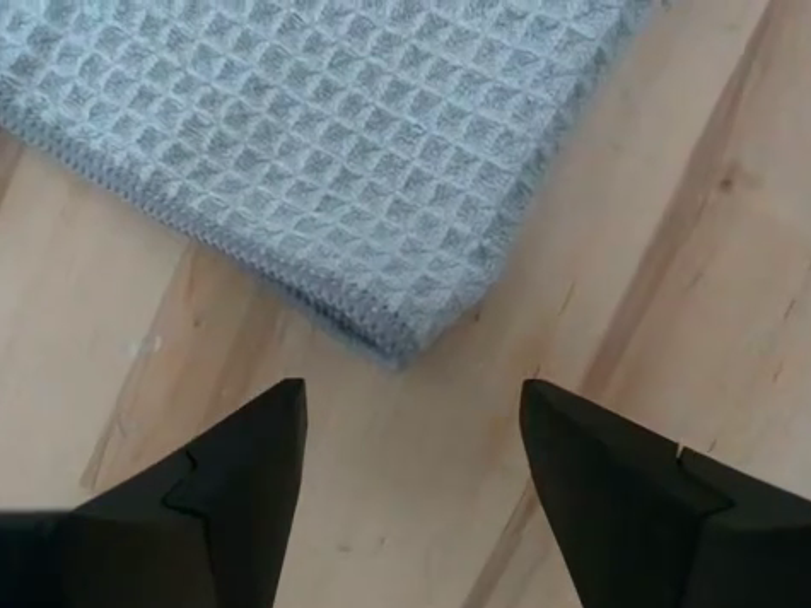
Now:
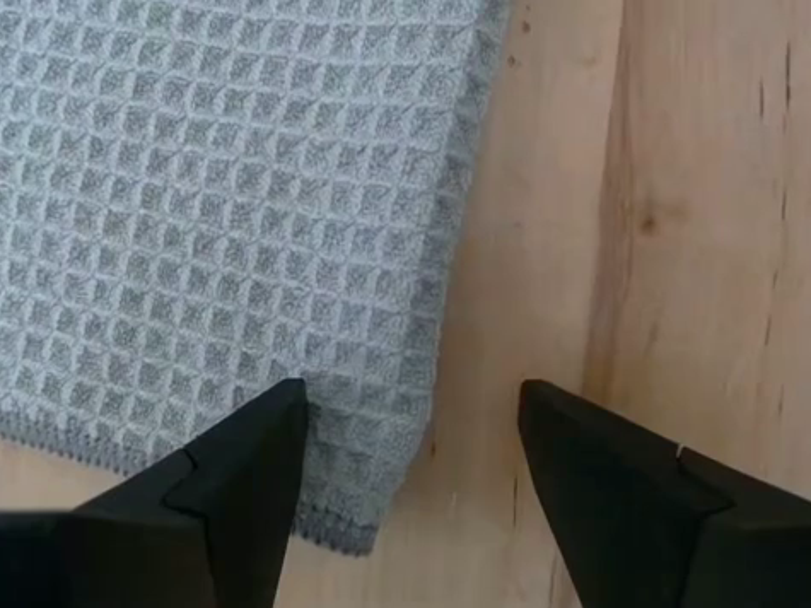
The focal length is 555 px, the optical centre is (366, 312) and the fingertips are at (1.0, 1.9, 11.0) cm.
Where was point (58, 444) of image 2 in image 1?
[134, 194]
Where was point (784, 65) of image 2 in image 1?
out of view
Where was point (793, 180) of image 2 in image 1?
out of view
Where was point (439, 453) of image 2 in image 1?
[482, 321]
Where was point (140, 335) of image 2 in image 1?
[251, 124]
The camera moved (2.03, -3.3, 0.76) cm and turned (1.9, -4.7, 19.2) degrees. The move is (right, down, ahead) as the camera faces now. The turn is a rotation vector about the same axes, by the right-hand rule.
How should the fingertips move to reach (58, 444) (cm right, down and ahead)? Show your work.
In image 1: (134, 194)
Lens distortion: small
Corrected for the turn = (134, 194) rotated by (-1.9, 4.7, -19.2) degrees = (164, 288)
Parallax in y = 288 − 444 = -156 px
Pixels from centre = 288 − 312 = -24 px
Depth = (focal length × move down − pixels from centre × move ahead) / parallax = (555 × (-3.3) − (-24) × 0.76) / (-156) = (-1831.5 − (-18.24)) / (-156) = -1813.26 / (-156) = 11.6 cm
Right of the camera = (x − centre x) × depth / focal length = (58 − 366) × 11.6 / 555 = -6.4 cm
Down from the camera = (y − centre y) × depth / focal length = (444 − 312) × 11.6 / 555 = 2.8 cm
Offset = (right, down, depth) − fingertips = (-6.4, 2.8, 11.6) − (1.0, 1.9, 11.0) = (-7.4, 0.9, 0.6) cm
Between the fingers? no
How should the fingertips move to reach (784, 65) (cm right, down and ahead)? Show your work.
In image 1: out of view, so can't triangulate
Estimated depth ≈ 10.4 cm
Right of the camera ≈ 8.0 cm
Down from the camera ≈ -4.7 cm
Offset = (right, down, depth) − fingertips = (8.0, -4.7, 10.4) − (1.0, 1.9, 11.0) = (7.0, -6.6, -0.6) cm
Between the fingers? no
